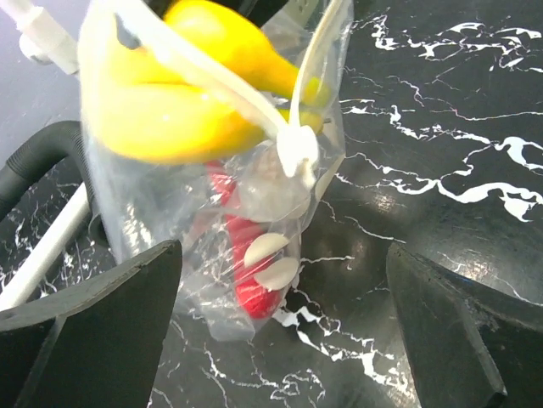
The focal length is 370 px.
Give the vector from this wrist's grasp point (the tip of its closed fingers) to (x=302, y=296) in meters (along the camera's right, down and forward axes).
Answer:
(0.019, 0.050, 0.125)

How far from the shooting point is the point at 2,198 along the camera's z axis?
518 mm

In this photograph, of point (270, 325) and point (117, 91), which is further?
point (270, 325)

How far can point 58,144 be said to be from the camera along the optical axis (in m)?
0.47

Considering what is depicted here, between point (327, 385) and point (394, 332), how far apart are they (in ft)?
0.18

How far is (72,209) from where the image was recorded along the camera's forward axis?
0.45 m

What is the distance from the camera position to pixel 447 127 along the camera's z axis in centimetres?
28.9

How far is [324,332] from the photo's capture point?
251mm

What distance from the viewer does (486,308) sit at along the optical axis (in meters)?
0.08

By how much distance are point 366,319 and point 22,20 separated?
0.43 m

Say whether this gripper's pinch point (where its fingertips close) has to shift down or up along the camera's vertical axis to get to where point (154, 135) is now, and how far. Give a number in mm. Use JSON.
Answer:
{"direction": "up", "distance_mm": 48}

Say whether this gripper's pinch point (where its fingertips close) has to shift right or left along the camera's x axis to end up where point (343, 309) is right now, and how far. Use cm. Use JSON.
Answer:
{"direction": "right", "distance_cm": 4.6}

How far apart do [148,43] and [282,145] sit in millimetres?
65

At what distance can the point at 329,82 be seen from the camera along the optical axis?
0.547 feet

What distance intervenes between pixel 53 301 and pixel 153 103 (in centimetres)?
9.1

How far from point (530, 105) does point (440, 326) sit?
0.816 ft

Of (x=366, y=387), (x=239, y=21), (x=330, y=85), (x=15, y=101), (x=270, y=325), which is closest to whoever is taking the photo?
(x=239, y=21)

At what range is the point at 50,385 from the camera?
0.07 m

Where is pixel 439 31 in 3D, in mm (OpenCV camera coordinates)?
(165, -169, 350)

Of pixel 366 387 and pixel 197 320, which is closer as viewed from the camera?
pixel 366 387

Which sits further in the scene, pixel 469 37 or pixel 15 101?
pixel 15 101

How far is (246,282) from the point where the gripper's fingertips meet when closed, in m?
0.07

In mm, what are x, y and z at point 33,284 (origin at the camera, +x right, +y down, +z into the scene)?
(-272, 92, 428)

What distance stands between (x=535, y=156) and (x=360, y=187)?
0.410ft

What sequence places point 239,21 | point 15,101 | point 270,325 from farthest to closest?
1. point 15,101
2. point 270,325
3. point 239,21

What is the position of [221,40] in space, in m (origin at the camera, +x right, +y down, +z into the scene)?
(-0.019, -0.062, 0.139)

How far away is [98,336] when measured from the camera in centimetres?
8.7
